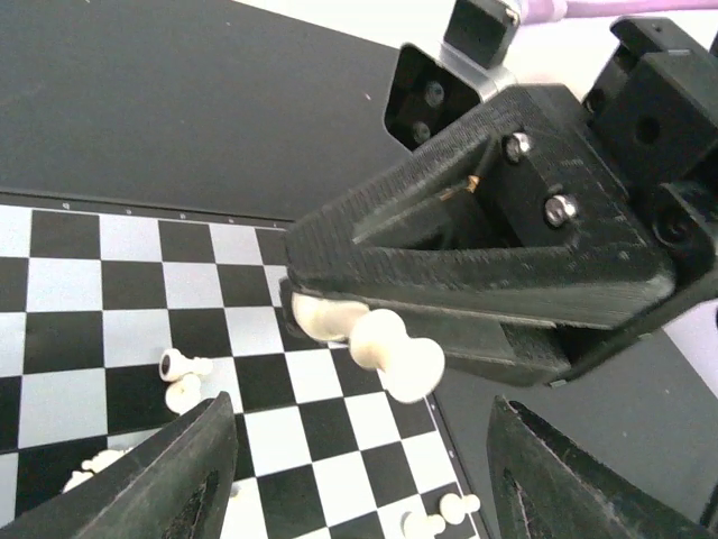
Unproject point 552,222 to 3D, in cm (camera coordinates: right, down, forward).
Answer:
(4.5, -1.2, 10.2)

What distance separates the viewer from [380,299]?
0.096m

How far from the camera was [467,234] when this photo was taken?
13.9 cm

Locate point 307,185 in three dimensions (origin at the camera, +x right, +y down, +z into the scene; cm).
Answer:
(-4.7, -7.6, 38.8)

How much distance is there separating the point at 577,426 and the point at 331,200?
0.985 feet

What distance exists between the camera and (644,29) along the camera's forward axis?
10.2 cm

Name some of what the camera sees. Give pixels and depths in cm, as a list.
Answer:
- board (125, 282): 23.8 cm

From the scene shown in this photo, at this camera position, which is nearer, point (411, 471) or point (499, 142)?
point (499, 142)

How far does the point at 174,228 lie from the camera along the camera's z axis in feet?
0.897

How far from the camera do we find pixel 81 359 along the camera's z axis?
0.675 ft

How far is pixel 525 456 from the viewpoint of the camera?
0.074 metres

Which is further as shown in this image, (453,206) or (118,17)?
(118,17)

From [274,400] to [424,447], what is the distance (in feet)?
0.336

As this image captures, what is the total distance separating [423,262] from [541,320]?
1.22 inches

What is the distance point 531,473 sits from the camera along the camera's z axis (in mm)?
72

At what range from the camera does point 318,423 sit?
249 millimetres

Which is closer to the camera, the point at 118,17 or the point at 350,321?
the point at 350,321

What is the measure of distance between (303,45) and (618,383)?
1.756ft
